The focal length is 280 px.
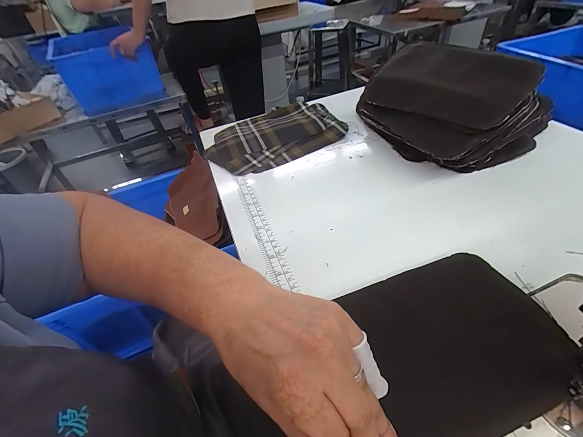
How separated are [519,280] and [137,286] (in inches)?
13.61

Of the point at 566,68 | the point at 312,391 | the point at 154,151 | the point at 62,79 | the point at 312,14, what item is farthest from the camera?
the point at 154,151

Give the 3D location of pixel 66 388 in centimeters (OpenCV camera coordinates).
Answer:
(-14.2, 10.7, 17.9)

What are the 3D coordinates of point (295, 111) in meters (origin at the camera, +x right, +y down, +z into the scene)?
(0.007, -0.210, 0.560)

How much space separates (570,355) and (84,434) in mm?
339

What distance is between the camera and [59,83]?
1236 mm

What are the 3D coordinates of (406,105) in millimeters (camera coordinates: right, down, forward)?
(159, -157, 395)

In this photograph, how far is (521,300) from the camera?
243 millimetres

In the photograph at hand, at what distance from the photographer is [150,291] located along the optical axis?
9.41 inches

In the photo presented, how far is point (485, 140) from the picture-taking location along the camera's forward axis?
33.8 centimetres

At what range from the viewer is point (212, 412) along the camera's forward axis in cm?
28.9

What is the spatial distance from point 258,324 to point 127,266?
0.458 feet

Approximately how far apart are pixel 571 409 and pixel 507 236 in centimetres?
16.2

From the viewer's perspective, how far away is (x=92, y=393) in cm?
19.0

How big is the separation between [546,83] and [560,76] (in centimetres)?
3.0

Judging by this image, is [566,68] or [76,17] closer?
[566,68]

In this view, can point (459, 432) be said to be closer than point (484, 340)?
Yes

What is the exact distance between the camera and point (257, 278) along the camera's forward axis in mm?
224

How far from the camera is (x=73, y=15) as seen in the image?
4.847 feet

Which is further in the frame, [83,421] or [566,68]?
[566,68]

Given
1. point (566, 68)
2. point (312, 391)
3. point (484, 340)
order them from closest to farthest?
point (312, 391), point (484, 340), point (566, 68)

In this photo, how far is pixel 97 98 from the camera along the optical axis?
127.8 centimetres

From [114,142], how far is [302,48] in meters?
1.738
